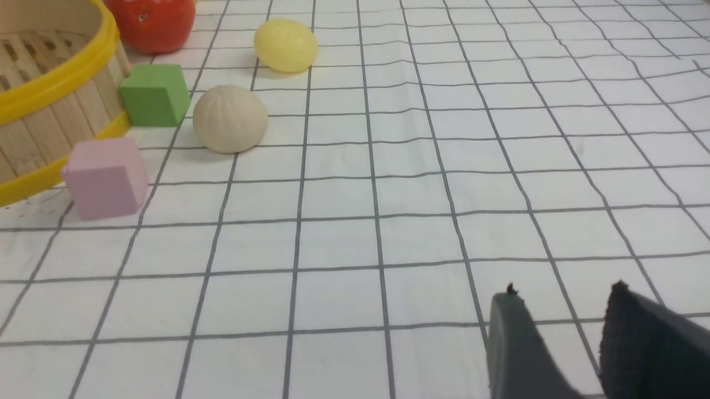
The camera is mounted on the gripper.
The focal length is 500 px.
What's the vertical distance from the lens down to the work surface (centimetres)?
21.7
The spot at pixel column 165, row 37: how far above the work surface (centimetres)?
2.2
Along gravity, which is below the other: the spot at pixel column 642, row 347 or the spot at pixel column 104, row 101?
spot at pixel column 104, row 101
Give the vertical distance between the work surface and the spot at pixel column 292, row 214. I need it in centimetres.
0.0
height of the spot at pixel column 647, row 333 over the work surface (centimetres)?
13.1
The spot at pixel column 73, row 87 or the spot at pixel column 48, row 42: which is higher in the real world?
spot at pixel column 73, row 87
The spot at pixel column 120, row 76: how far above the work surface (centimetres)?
3.7
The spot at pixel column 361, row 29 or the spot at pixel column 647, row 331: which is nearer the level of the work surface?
spot at pixel column 361, row 29
